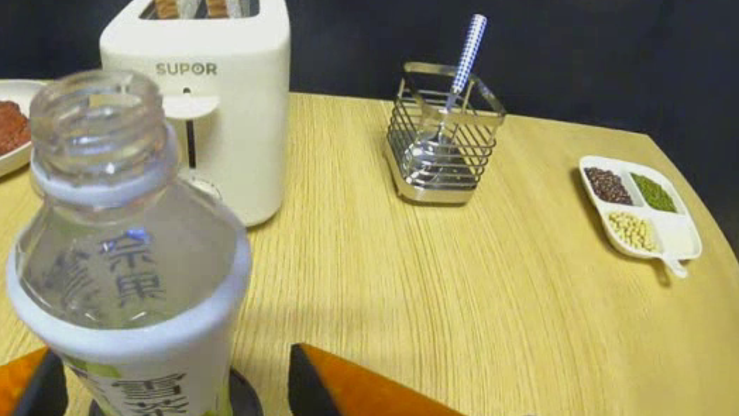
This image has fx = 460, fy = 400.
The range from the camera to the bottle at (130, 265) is eighty-four millimetres.
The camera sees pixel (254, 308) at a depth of two hundred eighty-three millimetres.
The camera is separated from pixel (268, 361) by two hundred fifty-four millimetres.
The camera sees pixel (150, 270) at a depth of eighty-seven millimetres.
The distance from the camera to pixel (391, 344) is two hundred eighty-three millimetres.
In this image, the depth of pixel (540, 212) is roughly four hundred twenty-eight millimetres.
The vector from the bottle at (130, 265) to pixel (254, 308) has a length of two hundred nine millimetres.
